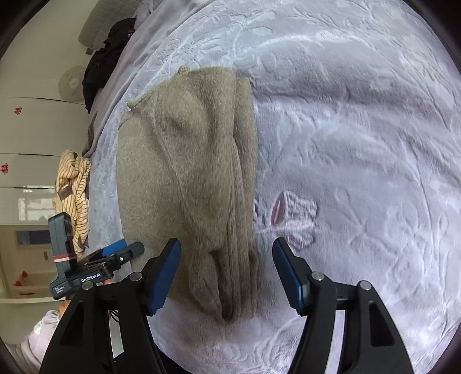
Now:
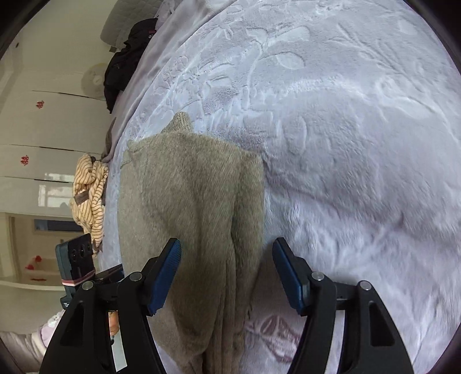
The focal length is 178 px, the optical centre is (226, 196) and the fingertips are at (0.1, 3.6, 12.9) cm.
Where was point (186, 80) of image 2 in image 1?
[180, 53]
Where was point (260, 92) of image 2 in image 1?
[242, 50]
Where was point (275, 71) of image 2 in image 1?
[253, 37]
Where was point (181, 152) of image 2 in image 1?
[191, 81]
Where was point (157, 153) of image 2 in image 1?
[168, 88]
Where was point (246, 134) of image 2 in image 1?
[236, 69]
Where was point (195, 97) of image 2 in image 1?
[191, 62]
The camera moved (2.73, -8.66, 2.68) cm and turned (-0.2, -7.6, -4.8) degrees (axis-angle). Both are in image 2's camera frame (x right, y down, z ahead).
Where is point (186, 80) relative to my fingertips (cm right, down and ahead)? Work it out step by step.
Same point in image 1: (180, 53)
Lens distortion: too large to triangulate
Depth ≈ 19.4 cm
Right of the camera ≈ -5.3 cm
Down from the camera ≈ -15.4 cm
From the fingertips = (right, down, depth) − fingertips = (-5.3, -15.4, 19.4) − (0.1, 3.6, 12.9) = (-5.4, -19.0, 6.5) cm
Between the fingers? no
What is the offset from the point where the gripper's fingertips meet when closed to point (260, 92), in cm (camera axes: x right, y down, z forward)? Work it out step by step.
Same point in image 1: (242, 50)
Lens distortion: too large to triangulate
Depth ≈ 11.7 cm
Right of the camera ≈ 2.5 cm
Down from the camera ≈ -7.9 cm
From the fingertips = (right, down, depth) − fingertips = (2.5, -7.9, 11.7) − (0.1, 3.6, 12.9) = (2.4, -11.5, -1.2) cm
Between the fingers? no
